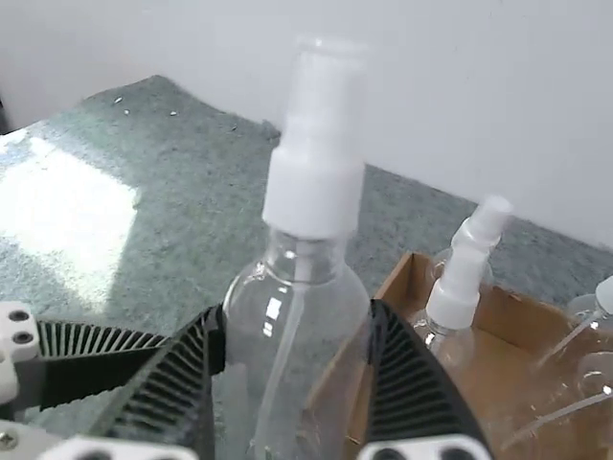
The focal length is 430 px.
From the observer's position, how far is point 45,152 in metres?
0.51

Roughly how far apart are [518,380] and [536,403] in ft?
0.06

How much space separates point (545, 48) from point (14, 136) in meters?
0.59

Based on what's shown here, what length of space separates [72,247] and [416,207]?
0.33 m

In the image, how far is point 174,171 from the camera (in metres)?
0.48

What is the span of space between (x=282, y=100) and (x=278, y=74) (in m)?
0.03

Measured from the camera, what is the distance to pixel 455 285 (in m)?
0.20

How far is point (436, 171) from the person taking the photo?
0.47m

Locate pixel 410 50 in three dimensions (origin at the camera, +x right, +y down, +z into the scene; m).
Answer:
(0.089, -0.170, 0.410)

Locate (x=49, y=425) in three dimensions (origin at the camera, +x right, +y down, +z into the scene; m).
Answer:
(-0.172, 0.126, 0.279)

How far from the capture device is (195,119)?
572mm

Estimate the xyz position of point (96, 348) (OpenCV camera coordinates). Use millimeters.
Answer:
(-74, 40, 146)

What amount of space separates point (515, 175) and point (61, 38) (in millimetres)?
740

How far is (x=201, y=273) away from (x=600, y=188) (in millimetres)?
358

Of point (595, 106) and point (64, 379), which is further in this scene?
point (595, 106)

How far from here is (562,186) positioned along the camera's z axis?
0.40 m

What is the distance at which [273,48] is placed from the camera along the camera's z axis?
0.50 metres

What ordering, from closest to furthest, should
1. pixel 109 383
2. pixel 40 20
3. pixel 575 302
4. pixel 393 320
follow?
pixel 393 320
pixel 109 383
pixel 575 302
pixel 40 20

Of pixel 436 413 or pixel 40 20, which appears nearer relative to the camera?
pixel 436 413

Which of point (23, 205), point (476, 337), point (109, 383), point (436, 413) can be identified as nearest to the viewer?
point (436, 413)

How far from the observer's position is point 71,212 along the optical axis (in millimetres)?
431

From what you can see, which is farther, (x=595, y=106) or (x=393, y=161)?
(x=393, y=161)

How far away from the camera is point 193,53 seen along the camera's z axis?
0.57 meters
